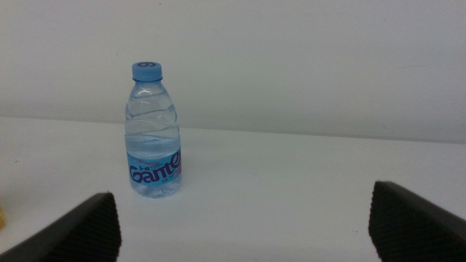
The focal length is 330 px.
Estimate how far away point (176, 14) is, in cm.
56.9
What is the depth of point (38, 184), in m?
0.435
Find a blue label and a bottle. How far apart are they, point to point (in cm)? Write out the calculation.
Blue label: pixel (153, 172), depth ≈ 40.8 cm
Bottle: pixel (153, 143), depth ≈ 39.6 cm
Gap in the image plane ≈ 3.7 cm
Depth gap = 40.8 - 39.6 = 1.2 cm
Total distance = √(gap in the image plane² + depth gap²) = √(3.7² + 1.2²) = 3.9 cm
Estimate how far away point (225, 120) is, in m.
0.654
